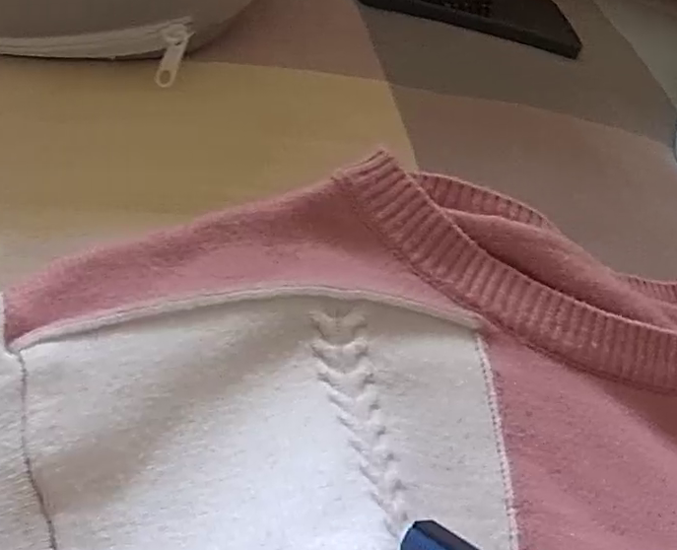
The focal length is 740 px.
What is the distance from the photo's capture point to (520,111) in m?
0.409

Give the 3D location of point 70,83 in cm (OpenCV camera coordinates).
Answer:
(-11.9, -9.1, 31.6)

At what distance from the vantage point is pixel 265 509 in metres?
0.209

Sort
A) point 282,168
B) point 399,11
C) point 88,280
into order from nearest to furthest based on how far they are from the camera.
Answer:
point 88,280 < point 282,168 < point 399,11

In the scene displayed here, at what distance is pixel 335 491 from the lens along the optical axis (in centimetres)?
21.8

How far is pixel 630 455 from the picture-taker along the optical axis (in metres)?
0.262

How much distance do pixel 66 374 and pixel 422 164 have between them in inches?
7.77

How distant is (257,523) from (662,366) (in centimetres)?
19.0

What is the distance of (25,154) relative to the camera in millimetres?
280

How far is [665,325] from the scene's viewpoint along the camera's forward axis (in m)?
0.310

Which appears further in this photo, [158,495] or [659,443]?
[659,443]

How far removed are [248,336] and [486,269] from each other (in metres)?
0.105

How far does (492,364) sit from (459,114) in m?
0.163

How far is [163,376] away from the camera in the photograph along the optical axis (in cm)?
23.5

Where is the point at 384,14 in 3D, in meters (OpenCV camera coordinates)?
(0.034, -0.162, 0.441)

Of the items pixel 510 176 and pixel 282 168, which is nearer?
pixel 282 168

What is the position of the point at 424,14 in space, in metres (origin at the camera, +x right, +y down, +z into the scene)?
(0.060, -0.166, 0.450)

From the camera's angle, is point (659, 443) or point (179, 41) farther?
point (179, 41)

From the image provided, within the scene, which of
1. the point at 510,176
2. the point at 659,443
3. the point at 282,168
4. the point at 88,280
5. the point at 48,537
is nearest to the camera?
the point at 48,537

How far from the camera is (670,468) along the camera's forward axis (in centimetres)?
26.2

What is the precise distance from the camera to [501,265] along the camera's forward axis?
0.302m

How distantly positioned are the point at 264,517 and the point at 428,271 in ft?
0.413

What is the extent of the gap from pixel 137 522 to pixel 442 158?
230mm
